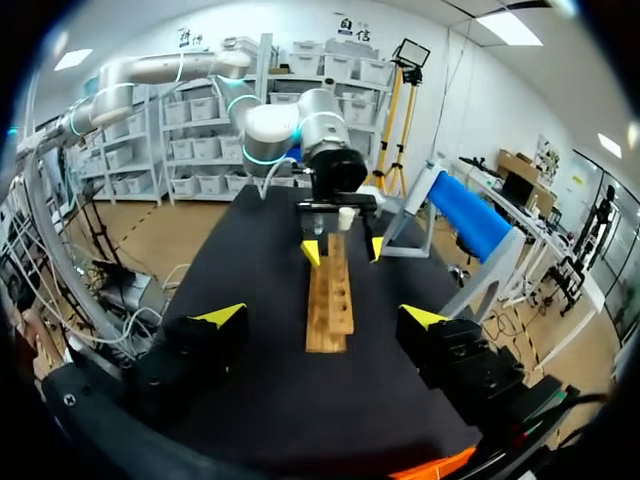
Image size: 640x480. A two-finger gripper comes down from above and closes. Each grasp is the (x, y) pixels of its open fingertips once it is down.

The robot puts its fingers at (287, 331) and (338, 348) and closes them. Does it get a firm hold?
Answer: No

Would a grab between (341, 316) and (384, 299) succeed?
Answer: No

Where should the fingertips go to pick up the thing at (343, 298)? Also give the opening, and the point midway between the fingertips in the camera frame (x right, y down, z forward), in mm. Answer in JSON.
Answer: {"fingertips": [[320, 283], [351, 284]], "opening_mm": 57, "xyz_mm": [22, 94, 386]}

